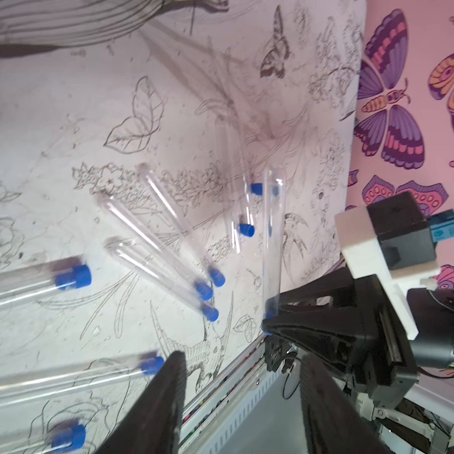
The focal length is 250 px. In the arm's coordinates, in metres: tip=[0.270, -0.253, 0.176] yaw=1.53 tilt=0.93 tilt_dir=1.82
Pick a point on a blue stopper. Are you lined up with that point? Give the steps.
Blue stopper: at (218, 278)
Going straight down, the gripper lands at: (79, 263)
Error right in the image ≈ 0.144 m
Error up in the image ≈ -0.064 m
Image right, in the arm's axes = (cos(yaw), sin(yaw)) = (cos(1.53), sin(1.53)) = (0.041, 0.999)
Image up, in the arm's axes = (-sin(yaw), cos(yaw)) = (-0.999, 0.041)
Move = error right · image right + error up · image up = 0.144 · (0.041, 0.999) + (-0.064) · (-0.999, 0.041) = (0.070, 0.141) m
New position = tip + move = (0.270, -0.253) + (0.070, 0.141) = (0.340, -0.112) m
Distance to move = √(0.070² + 0.141²) = 0.157 m
Lined up (within 0.02 m)? 0.157 ≥ 0.02, so no
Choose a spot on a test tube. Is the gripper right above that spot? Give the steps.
Test tube: at (112, 205)
Going straight down, the gripper lands at: (79, 263)
Error right in the image ≈ 0.032 m
Error up in the image ≈ 0.035 m
Image right, in the arm's axes = (cos(yaw), sin(yaw)) = (cos(1.53), sin(1.53)) = (0.041, 0.999)
Image up, in the arm's axes = (-sin(yaw), cos(yaw)) = (-0.999, 0.041)
Move = error right · image right + error up · image up = 0.032 · (0.041, 0.999) + 0.035 · (-0.999, 0.041) = (-0.034, 0.033) m
New position = tip + move = (0.270, -0.253) + (-0.034, 0.033) = (0.236, -0.220) m
Distance to move = √((-0.034)² + 0.033²) = 0.047 m
Lined up (within 0.02 m)? 0.047 ≥ 0.02, so no
